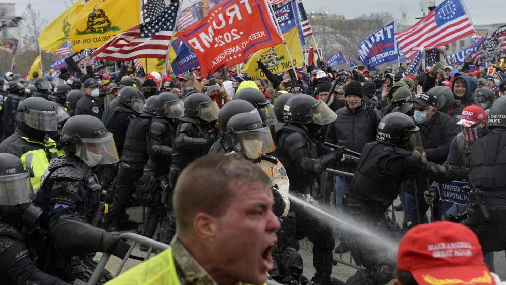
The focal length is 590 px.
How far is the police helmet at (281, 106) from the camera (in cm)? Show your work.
Edge pixels: (291, 93), (278, 121)
True size ≈ 39.7 cm
Size in the image = √((291 - 278)² + (121 - 93)²) = 31 px
Depth = focal length · true size / size in the image = 590 · 39.7 / 31 = 755.6 cm
